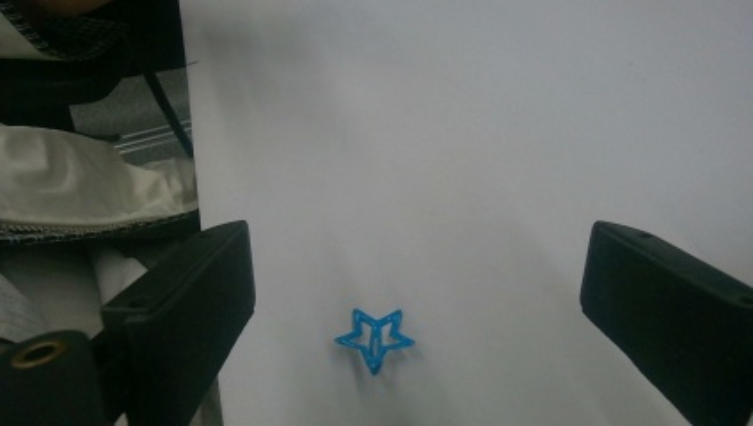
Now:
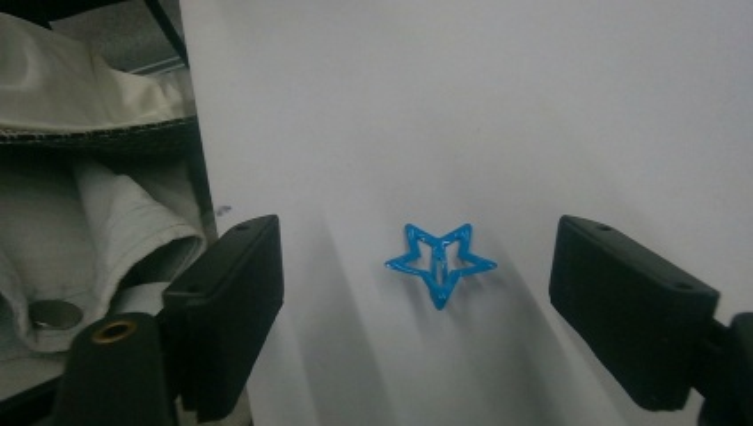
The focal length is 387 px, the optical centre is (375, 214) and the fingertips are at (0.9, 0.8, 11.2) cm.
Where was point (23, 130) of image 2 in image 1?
[61, 226]
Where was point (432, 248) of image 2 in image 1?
[372, 327]
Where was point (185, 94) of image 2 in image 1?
[185, 185]
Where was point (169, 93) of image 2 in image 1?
[172, 184]
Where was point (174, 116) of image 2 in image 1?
[176, 206]
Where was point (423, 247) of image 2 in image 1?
[365, 327]
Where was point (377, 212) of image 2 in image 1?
[332, 299]
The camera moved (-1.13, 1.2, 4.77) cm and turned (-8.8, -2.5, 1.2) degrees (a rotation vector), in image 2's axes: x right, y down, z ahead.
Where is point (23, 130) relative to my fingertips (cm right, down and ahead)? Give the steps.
In image 1: (61, 226)
Lens distortion: small
With the camera's turn undone = (61, 226) rotated by (8.8, 2.5, -1.2) degrees = (86, 173)
Shift in x = 86 - 23 = 63 px
Pixels from centre = 86 - 375 = -289 px
Depth = (focal length · move right - pixels from centre · move ahead) / shift = (387 · (-1.13) - (-289) · 4.77) / 63 = (-437.31 - (-1378.53)) / 63 = 941.22 / 63 = 14.9 cm
Right of the camera ≈ -13.7 cm
Down from the camera ≈ -3.3 cm
From the fingertips = (right, down, depth) - fingertips = (-13.7, -3.3, 14.9) - (0.9, 0.8, 11.2) = (-14.6, -4.1, 3.7) cm
Between the fingers? no
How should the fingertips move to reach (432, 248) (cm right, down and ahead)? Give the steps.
In image 1: (372, 327)
Lens distortion: small
With the camera's turn undone = (372, 327) rotated by (8.8, 2.5, -1.2) degrees = (390, 265)
Shift in x = 390 - 432 = -42 px
Pixels from centre = 390 - 375 = 15 px
Depth = (focal length · move right - pixels from centre · move ahead) / shift = (387 · (-1.13) - 15 · 4.77) / (-42) = (-437.31 - 71.55) / (-42) = -508.86 / (-42) = 12.1 cm
Right of the camera = (x - centre x) · depth / focal length = (432 - 375) · 12.1 / 387 = 1.8 cm
Down from the camera = (y - centre y) · depth / focal length = (248 - 214) · 12.1 / 387 = 1.1 cm
From the fingertips = (right, down, depth) - fingertips = (1.8, 1.1, 12.1) - (0.9, 0.8, 11.2) = (0.9, 0.3, 0.9) cm
Between the fingers? maybe
